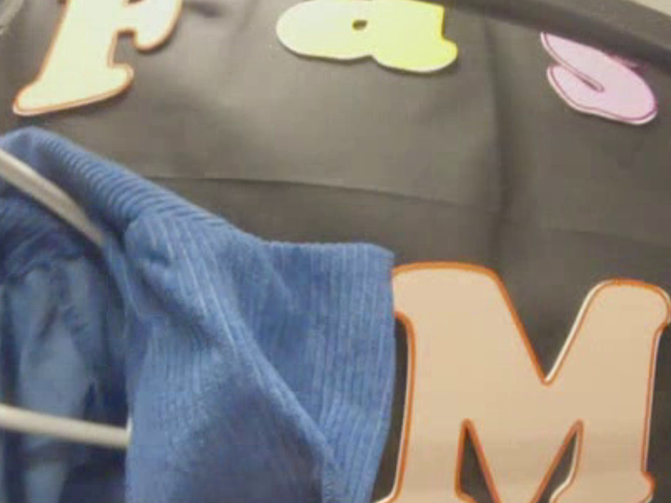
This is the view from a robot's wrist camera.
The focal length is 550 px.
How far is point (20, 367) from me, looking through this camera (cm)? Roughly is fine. I'd estimate 15 cm.
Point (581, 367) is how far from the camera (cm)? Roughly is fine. Somewhere near 51 cm.
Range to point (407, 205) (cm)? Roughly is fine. It's about 56 cm away.
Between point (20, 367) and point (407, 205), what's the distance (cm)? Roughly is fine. My estimate is 46 cm.
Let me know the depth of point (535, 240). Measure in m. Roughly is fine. 0.56 m from the camera.
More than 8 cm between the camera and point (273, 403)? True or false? True
